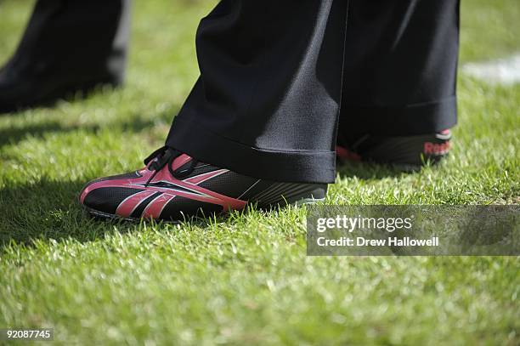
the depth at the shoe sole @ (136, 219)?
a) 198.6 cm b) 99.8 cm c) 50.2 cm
b
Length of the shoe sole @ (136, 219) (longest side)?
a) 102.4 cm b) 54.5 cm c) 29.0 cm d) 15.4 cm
c
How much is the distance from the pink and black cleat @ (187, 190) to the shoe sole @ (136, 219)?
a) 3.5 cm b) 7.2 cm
b
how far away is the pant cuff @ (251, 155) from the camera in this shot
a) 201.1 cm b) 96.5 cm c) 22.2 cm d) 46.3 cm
b
